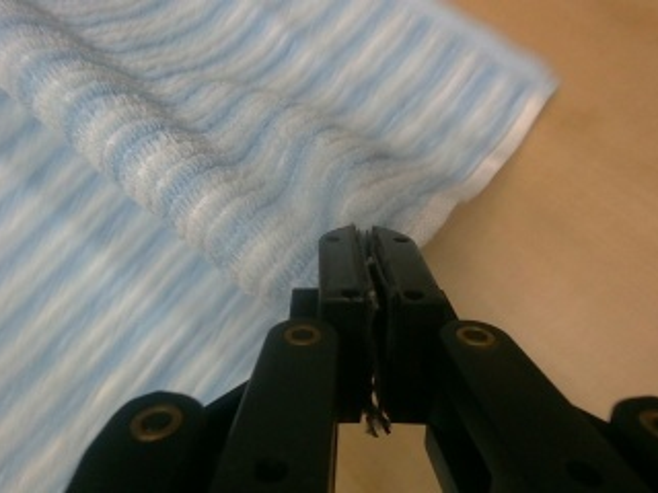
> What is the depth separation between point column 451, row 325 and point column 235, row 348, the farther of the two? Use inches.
3 inches.
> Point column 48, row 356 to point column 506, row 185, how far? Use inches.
7 inches.
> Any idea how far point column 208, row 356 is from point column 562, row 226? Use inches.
6 inches.
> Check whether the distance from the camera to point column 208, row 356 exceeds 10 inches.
Nope.
